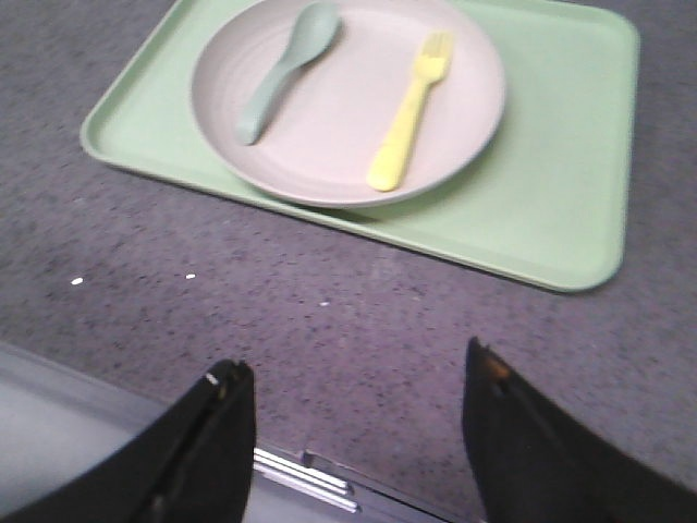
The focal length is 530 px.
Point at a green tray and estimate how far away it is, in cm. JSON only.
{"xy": [534, 213], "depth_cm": 35.3}
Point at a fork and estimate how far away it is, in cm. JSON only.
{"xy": [429, 70], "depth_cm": 41.9}
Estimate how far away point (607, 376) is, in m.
0.299
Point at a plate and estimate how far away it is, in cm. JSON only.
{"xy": [310, 158], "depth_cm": 38.4}
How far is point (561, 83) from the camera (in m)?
0.411
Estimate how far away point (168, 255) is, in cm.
35.4
